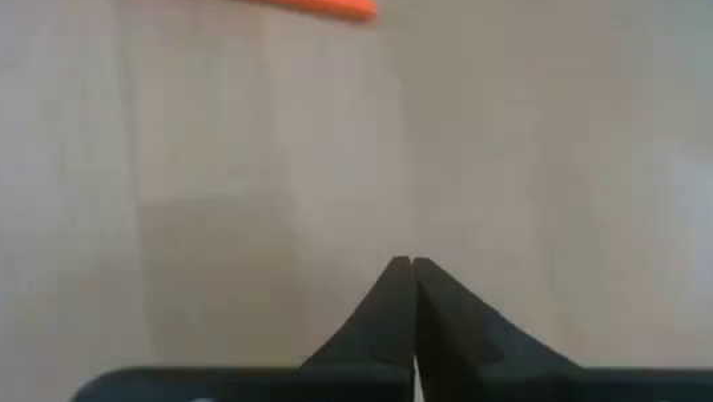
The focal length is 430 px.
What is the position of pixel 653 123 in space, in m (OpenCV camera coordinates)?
(0.129, -0.034, 0.181)

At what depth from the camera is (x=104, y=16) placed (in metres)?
0.141

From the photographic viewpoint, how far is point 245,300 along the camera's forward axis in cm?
13.8

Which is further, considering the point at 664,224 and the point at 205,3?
the point at 664,224

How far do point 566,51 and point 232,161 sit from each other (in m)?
0.141

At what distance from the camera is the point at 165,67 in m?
0.143

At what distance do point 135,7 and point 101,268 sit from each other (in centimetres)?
8.4

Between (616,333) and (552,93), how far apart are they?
9.9cm

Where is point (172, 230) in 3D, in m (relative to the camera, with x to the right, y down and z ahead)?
(-0.057, 0.009, 0.137)

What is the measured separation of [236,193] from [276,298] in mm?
36

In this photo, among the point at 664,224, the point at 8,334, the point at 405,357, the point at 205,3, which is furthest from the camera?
the point at 664,224

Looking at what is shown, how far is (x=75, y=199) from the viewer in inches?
5.22

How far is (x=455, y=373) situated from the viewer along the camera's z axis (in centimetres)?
6.7

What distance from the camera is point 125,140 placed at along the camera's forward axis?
138mm

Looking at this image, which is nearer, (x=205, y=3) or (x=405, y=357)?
(x=405, y=357)

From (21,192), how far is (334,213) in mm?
92

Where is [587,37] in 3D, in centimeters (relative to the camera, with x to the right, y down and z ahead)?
(9.8, -6.9, 18.0)

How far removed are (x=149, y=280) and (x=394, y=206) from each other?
0.268 feet

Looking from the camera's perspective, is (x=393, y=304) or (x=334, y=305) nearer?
(x=393, y=304)

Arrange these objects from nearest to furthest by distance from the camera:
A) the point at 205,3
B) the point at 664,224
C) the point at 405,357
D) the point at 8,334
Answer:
the point at 405,357 < the point at 8,334 < the point at 205,3 < the point at 664,224

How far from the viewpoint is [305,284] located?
14.3cm

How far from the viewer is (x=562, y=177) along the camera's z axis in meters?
0.168

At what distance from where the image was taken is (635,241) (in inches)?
6.75
